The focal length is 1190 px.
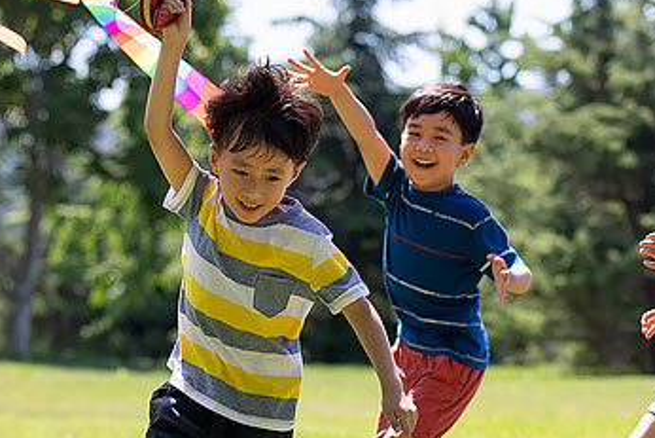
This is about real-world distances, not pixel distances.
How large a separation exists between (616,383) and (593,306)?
22.0 ft

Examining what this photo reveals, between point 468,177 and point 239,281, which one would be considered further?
point 468,177

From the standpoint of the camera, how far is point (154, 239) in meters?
34.5

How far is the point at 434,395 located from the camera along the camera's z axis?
14.8ft

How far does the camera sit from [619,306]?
25.7 m

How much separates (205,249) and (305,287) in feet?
1.10

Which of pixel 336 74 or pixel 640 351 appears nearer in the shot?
pixel 336 74

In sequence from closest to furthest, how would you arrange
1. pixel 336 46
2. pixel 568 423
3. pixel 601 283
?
pixel 568 423
pixel 601 283
pixel 336 46

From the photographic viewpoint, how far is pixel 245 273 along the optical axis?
3.62 m

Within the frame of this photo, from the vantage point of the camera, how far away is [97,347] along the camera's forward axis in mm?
42736

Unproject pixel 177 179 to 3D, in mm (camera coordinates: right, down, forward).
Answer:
(-470, -124, 3698)

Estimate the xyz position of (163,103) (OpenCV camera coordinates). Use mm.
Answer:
(-500, -351, 3625)

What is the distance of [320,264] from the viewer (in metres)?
3.59

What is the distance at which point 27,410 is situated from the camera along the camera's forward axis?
13689 mm

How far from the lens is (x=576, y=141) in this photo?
26052mm

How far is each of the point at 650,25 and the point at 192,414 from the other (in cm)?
2478

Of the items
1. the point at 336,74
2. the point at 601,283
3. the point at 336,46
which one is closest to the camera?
the point at 336,74

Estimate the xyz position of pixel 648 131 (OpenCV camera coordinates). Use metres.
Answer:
(6.96, -1.87, 26.41)

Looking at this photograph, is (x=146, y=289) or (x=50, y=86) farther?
(x=146, y=289)

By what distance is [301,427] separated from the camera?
11.2 meters

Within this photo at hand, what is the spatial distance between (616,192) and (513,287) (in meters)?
23.7

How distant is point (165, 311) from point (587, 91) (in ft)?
55.6

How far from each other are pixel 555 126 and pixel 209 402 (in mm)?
23334
